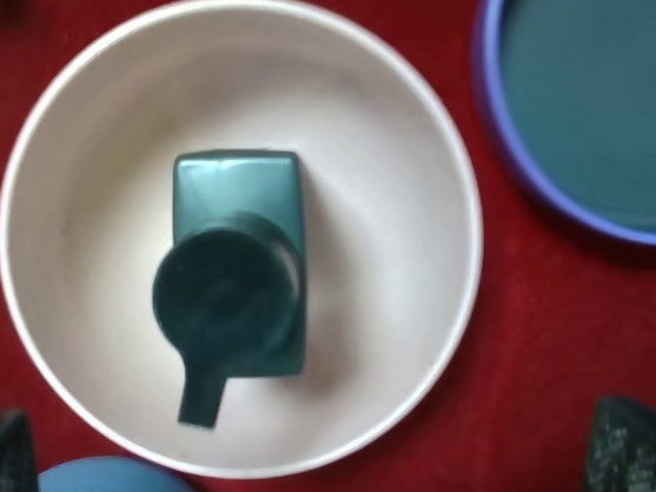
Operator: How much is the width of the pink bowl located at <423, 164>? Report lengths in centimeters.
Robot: approximately 15.0 centimeters
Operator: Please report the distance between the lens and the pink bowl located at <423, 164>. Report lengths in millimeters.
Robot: approximately 241 millimeters
